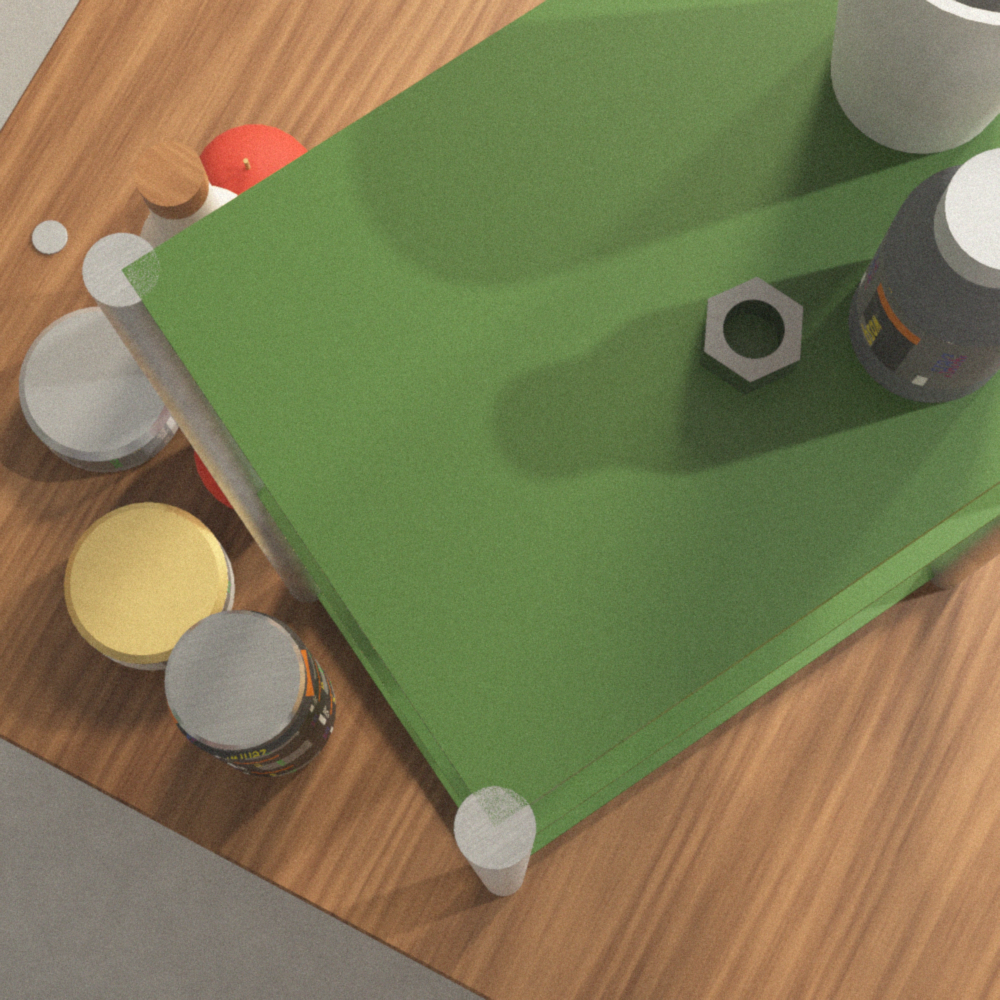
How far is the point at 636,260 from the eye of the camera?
0.558 m

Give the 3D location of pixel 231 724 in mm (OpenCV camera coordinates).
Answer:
(-123, 102, 914)

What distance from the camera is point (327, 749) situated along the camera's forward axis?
105.3cm

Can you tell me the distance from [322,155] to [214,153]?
51.3 cm

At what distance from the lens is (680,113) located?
1.858 feet

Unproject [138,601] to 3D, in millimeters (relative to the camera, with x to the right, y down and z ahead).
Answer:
(-187, 52, 1034)

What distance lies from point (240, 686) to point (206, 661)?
0.065 feet

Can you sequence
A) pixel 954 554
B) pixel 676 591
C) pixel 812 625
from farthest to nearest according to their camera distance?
pixel 954 554 → pixel 812 625 → pixel 676 591

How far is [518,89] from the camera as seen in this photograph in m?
0.568

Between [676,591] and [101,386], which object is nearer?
[676,591]

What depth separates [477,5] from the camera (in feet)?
3.739

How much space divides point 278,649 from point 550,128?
0.412 meters

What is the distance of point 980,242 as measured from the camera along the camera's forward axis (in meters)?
0.462

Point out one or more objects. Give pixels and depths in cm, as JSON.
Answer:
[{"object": "coin", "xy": [50, 237], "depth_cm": 111.0}]

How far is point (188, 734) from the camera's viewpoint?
93.2 cm

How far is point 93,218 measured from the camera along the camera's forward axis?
3.656 feet

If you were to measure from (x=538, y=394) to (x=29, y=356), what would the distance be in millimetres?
577

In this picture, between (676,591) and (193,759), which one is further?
(193,759)
